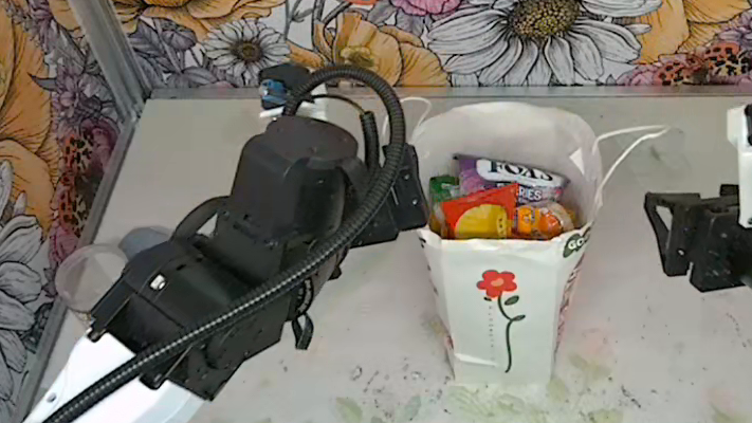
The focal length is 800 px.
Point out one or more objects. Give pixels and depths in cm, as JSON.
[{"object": "orange mango snack bag", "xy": [531, 221], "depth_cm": 82.6}]
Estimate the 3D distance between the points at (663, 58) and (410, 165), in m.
0.730
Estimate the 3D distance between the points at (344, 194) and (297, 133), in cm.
4.6
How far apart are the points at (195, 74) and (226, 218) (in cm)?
82.2
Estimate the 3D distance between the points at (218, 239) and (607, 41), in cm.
82.3
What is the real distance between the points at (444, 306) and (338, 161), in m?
0.367
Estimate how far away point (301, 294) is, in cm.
50.9
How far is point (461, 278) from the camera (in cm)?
78.3
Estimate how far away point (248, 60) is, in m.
1.224
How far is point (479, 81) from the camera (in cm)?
126.3
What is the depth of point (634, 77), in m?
1.266
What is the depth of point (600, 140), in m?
0.814
